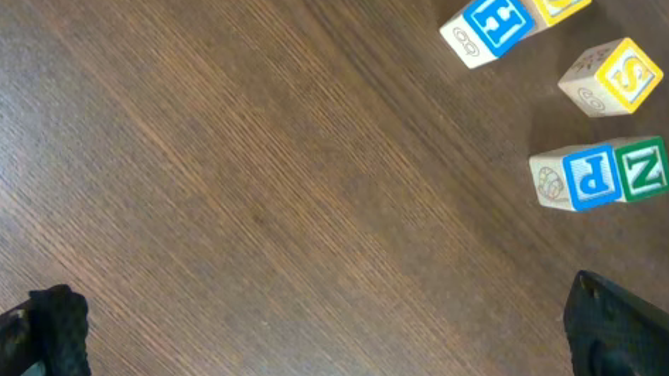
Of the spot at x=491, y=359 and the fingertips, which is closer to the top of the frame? The fingertips are closer to the top edge than the spot at x=491, y=359.
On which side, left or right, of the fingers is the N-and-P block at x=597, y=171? Right, as far as I can tell.
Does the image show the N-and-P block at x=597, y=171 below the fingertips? No.
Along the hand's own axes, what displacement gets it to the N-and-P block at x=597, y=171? Move 15.2 cm right, 4.6 cm down and 14.1 cm forward.
